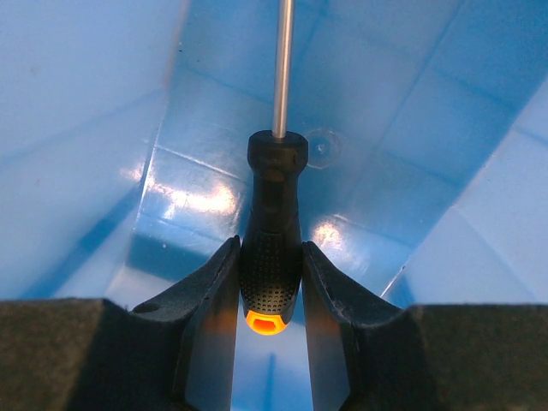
| camera depth of the spot at pixel (x=270, y=157) (inches) | 4.4 |
| distance from camera to the spot at pixel (x=238, y=359) (inches) | 6.1 |
| nearer the camera, the spot at pixel (x=115, y=217) or the spot at pixel (x=150, y=95) | spot at pixel (x=150, y=95) |
| the spot at pixel (x=473, y=47) distance from lens (inches) | 4.6 |
| the spot at pixel (x=516, y=236) z distance from camera (inches) | 4.4 |
| range to the spot at pixel (x=402, y=298) (inches) | 6.1 |
| est. distance the spot at pixel (x=473, y=47) to the spot at pixel (x=150, y=95) (inches) | 4.7 |
| 3D distance between the spot at pixel (x=115, y=217) and the spot at pixel (x=516, y=236) (inches) | 6.4 |
